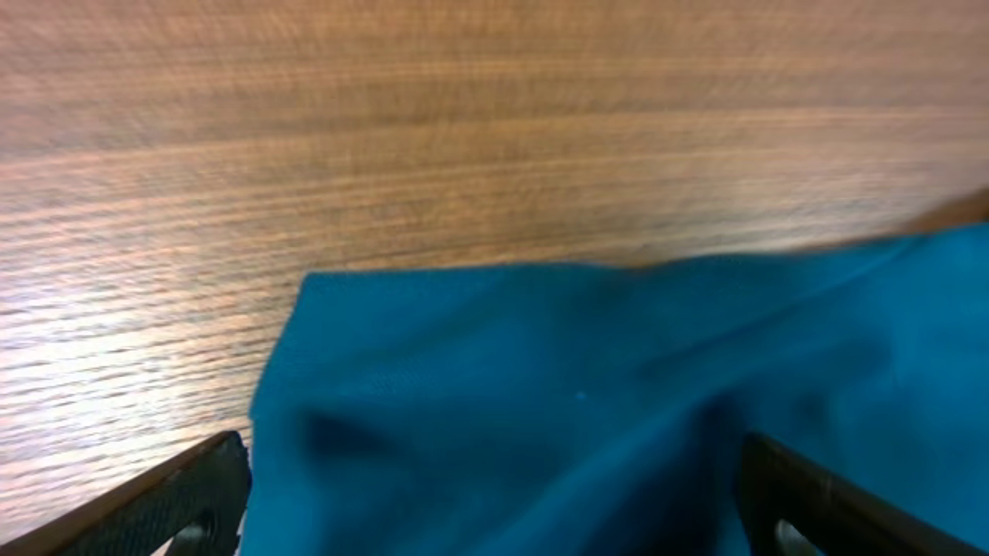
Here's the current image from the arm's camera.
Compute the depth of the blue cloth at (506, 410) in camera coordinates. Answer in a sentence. From where the picture was taken, the blue cloth is about 141 millimeters away.
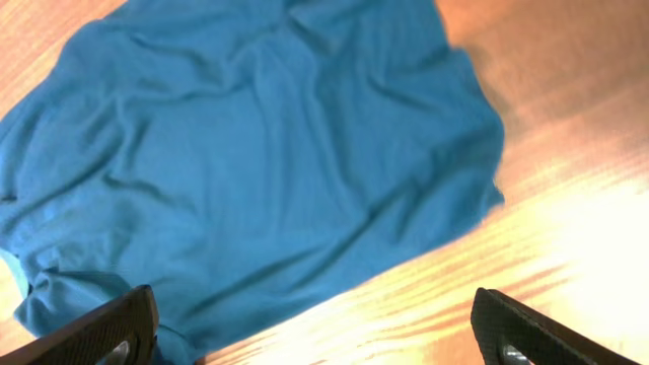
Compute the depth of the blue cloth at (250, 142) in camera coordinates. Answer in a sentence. From where the picture was taken, the blue cloth is about 387 millimeters away.
